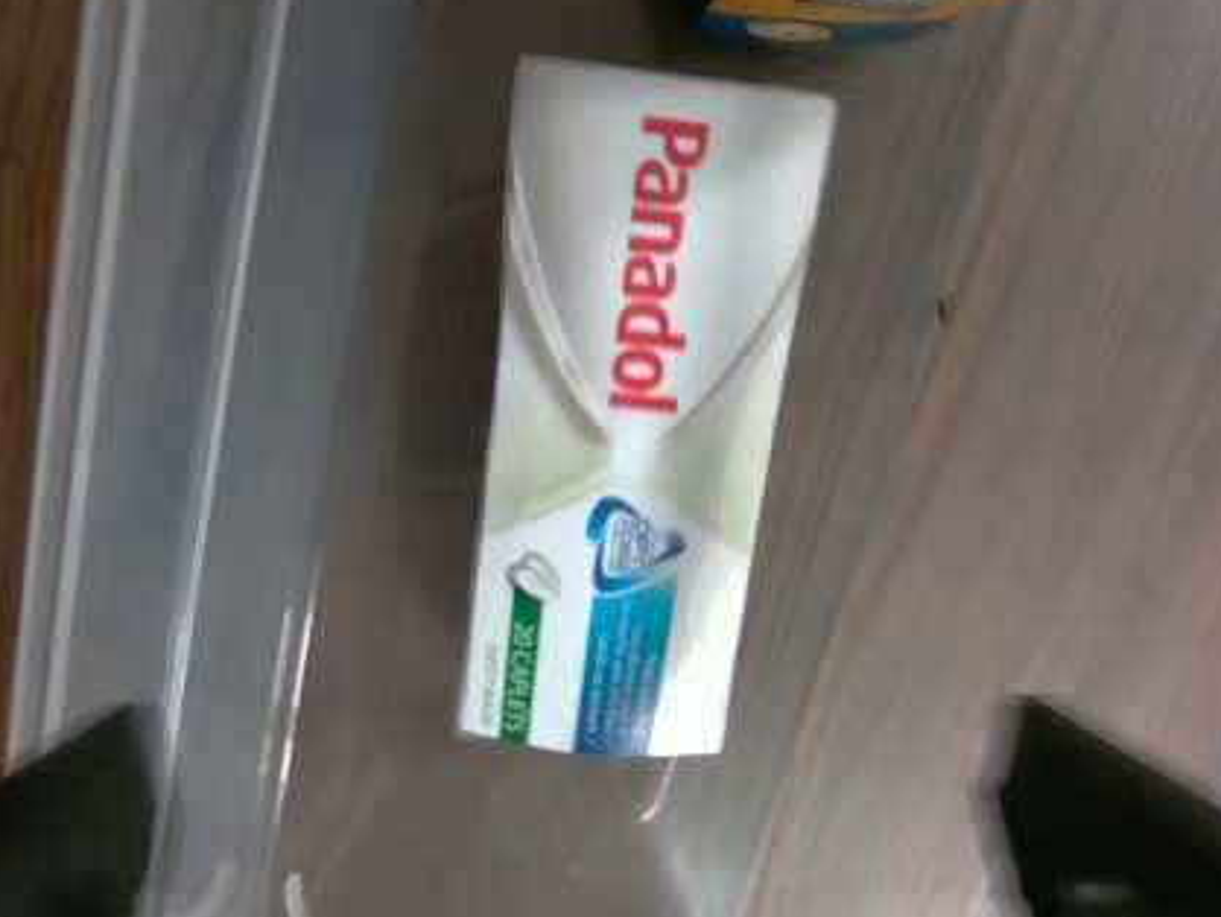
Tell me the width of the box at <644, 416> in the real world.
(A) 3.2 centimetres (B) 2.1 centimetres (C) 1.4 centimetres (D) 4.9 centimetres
D

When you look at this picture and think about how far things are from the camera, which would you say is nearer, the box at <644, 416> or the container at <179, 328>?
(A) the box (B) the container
A

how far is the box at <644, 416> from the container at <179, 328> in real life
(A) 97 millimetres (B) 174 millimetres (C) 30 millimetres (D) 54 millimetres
A

